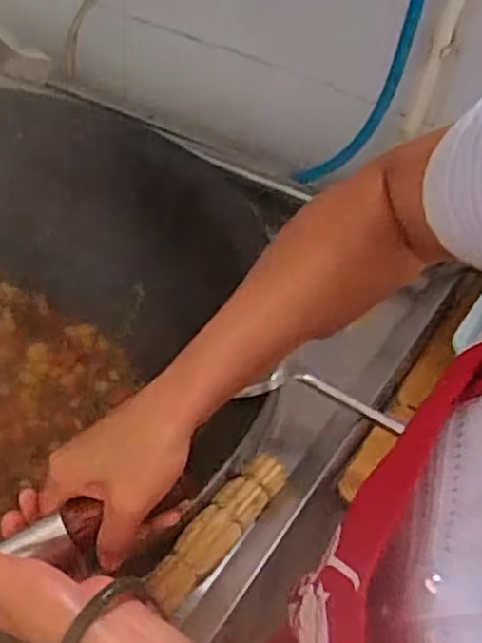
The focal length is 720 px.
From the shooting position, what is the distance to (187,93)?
149.5 cm

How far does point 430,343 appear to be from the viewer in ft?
3.528

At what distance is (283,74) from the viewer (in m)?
1.411

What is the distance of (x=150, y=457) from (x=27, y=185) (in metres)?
1.154

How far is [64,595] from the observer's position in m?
0.360

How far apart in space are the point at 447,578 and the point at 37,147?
132.2 cm

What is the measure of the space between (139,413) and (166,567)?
1.083 ft

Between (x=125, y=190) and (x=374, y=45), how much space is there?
1.721 ft

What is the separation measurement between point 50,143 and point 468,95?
29.28 inches

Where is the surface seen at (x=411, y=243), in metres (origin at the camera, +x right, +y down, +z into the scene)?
(0.112, -0.048, 0.511)

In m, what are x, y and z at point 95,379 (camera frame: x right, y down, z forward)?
(-0.244, 0.101, 1.187)

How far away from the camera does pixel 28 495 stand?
1.503ft

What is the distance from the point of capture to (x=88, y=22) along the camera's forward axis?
1.386 metres

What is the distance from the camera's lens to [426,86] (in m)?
1.255

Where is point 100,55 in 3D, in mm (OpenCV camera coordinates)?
(-270, -488, 1441)

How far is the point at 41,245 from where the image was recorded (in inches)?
59.52

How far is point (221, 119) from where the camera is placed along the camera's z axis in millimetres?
1512
